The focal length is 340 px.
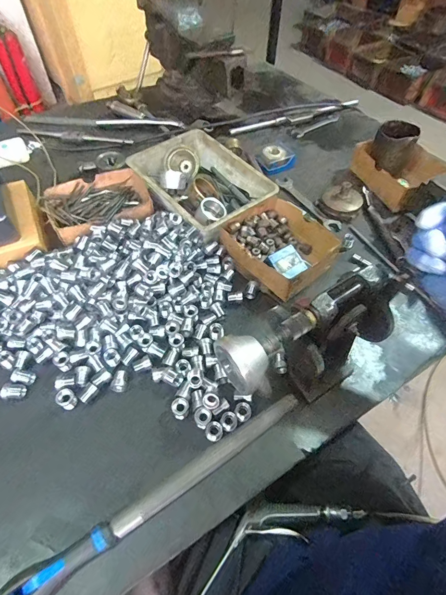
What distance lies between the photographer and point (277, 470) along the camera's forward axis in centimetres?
39.6

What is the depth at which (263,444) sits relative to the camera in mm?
408

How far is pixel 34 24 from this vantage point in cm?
175.6

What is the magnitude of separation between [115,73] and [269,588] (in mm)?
2227

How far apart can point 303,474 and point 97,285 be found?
41.0 centimetres

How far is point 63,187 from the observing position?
61.2 cm

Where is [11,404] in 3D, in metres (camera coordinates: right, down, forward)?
(-0.271, 0.137, 0.431)

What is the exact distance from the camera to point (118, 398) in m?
0.438

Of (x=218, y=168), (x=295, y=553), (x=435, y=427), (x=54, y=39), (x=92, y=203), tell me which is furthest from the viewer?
(x=54, y=39)

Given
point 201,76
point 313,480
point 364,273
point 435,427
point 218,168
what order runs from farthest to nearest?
point 435,427 → point 201,76 → point 218,168 → point 313,480 → point 364,273

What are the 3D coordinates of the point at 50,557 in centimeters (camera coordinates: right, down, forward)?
(-17.1, 25.8, 33.4)

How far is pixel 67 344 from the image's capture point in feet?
1.523

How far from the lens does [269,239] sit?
58.7 centimetres

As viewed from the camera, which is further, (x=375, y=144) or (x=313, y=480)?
(x=375, y=144)

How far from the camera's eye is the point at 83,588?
0.327 m

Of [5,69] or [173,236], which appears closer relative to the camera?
[173,236]

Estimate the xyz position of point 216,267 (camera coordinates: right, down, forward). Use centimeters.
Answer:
(-1.0, -4.9, 55.2)

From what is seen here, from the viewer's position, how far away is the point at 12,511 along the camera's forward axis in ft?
1.220

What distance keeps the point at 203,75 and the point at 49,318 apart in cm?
71.3

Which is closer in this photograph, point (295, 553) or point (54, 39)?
point (295, 553)

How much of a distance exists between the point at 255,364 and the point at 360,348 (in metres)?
0.269

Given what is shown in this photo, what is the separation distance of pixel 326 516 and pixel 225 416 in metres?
0.215

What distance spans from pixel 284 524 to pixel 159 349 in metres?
0.296
